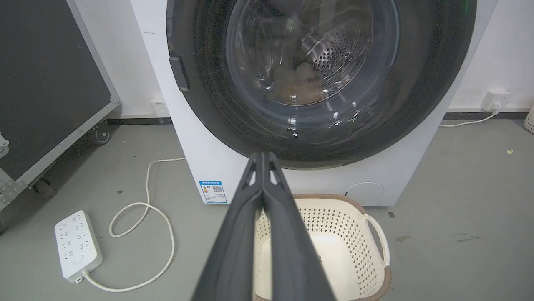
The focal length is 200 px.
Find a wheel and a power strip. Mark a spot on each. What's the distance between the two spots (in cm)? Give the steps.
Wheel: at (99, 136), depth ~ 102.7 cm
Power strip: at (78, 249), depth ~ 58.1 cm
Difference across the image ~ 46.7 cm
Depth difference = 102.7 - 58.1 = 44.6 cm
Distance = sqrt(difference across the image**2 + depth difference**2) = sqrt(46.7**2 + 44.6**2) = 64.6 cm
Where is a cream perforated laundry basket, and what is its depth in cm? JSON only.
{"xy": [336, 218], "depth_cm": 55.5}
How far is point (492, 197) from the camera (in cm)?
65.2
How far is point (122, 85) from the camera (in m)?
1.038
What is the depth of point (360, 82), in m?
0.407
